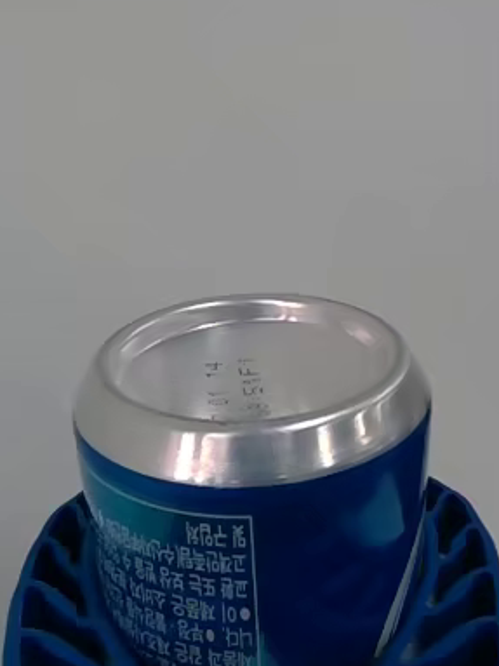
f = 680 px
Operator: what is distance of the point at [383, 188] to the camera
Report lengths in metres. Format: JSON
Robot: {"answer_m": 0.305}
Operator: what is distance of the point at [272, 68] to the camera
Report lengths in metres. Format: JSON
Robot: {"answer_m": 0.249}
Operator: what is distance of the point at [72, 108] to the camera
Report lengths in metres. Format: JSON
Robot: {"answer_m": 0.204}
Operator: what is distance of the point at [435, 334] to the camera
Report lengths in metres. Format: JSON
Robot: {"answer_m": 0.356}
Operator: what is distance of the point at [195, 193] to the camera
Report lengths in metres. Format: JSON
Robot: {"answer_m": 0.240}
